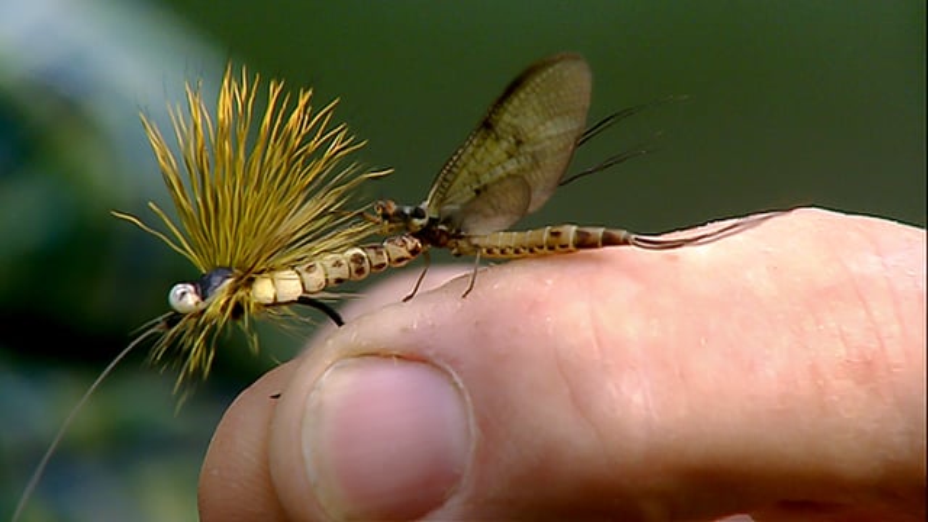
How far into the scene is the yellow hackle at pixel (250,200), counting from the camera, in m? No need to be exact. 0.13 metres.
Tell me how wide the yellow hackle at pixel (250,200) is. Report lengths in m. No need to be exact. 0.02 metres.
